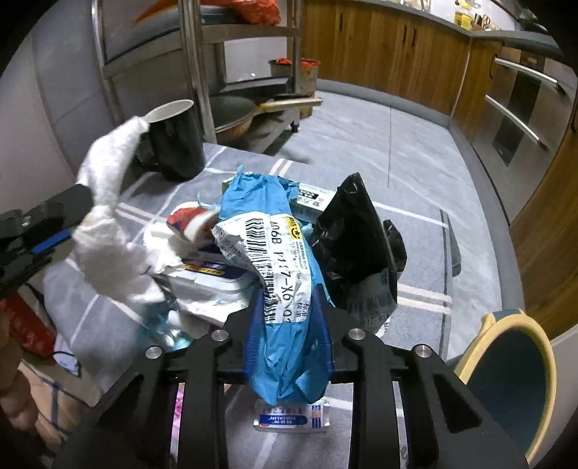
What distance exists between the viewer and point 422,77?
955mm

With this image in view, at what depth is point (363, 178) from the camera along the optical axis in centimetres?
70.1

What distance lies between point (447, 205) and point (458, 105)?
0.948m

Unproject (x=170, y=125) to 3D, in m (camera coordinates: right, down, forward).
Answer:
(-0.160, -0.152, 0.241)

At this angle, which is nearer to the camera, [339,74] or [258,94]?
[258,94]

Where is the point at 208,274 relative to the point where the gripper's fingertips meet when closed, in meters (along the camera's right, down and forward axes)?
(-0.058, -0.012, 0.018)

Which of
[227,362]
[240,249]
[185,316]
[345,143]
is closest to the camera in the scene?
[227,362]

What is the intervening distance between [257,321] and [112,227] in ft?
0.281

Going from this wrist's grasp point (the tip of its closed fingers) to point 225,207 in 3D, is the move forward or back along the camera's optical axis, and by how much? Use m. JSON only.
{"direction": "forward", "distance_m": 0.021}

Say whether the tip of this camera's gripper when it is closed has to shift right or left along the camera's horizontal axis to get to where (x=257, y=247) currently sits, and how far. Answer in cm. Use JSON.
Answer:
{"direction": "left", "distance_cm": 1.9}

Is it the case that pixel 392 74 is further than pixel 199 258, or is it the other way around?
pixel 392 74

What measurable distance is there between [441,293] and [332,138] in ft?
2.710

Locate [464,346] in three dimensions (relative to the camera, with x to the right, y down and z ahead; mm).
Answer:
(409, 254, 353)

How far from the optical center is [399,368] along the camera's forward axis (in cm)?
6.3

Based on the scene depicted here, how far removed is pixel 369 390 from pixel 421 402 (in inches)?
0.74

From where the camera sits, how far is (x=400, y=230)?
0.847 feet

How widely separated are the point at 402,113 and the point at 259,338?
1.584 metres

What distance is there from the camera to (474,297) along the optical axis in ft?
1.402

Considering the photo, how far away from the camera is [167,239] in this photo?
0.176m

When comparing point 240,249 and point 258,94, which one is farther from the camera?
point 258,94

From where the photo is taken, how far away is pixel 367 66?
3.495 feet

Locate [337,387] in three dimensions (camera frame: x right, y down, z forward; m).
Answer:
(0.041, 0.126, 0.154)

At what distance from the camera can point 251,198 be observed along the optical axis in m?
0.157

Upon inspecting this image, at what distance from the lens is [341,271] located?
0.163m

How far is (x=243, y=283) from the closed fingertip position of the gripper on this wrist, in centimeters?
3.3

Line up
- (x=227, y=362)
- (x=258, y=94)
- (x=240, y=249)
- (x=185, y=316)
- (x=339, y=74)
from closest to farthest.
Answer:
(x=227, y=362), (x=240, y=249), (x=185, y=316), (x=258, y=94), (x=339, y=74)

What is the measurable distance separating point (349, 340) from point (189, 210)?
0.485ft
